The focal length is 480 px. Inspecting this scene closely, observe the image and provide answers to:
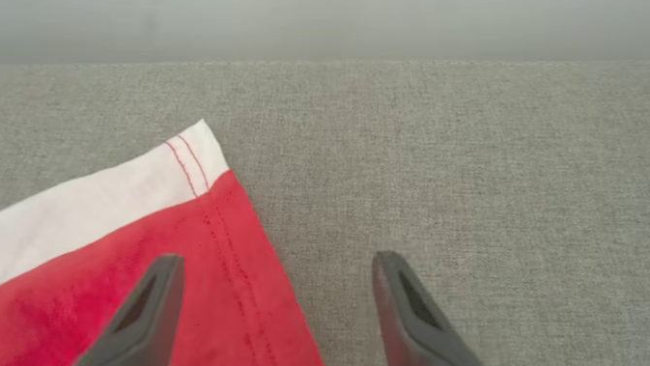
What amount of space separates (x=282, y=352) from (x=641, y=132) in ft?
0.490

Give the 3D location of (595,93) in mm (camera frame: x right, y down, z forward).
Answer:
(101, -33, 189)

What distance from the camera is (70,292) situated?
0.156 m

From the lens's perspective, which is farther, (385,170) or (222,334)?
(385,170)

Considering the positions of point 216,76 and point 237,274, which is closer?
point 237,274

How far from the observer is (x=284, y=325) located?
15.0cm

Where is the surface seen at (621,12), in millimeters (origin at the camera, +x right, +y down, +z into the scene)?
(196, -112, 340)

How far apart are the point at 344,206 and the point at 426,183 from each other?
0.030 m

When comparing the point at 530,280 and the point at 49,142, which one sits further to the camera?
the point at 49,142

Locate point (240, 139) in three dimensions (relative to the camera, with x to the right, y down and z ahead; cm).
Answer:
(-3.2, -1.6, 18.4)

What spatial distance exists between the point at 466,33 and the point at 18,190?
303 mm

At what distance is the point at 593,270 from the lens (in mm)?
150

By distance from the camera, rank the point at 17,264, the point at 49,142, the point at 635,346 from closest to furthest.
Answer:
1. the point at 635,346
2. the point at 17,264
3. the point at 49,142

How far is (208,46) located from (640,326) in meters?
0.333

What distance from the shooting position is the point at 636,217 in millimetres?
159

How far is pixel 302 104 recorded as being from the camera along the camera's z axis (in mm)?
192

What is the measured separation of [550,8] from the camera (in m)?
0.340

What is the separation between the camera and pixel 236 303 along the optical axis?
15.7 centimetres

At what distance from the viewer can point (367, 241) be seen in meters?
0.157

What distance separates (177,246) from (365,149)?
0.255 feet

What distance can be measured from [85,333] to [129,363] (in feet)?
0.294

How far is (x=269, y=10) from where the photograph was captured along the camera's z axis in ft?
1.141

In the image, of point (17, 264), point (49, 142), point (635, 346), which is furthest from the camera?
point (49, 142)
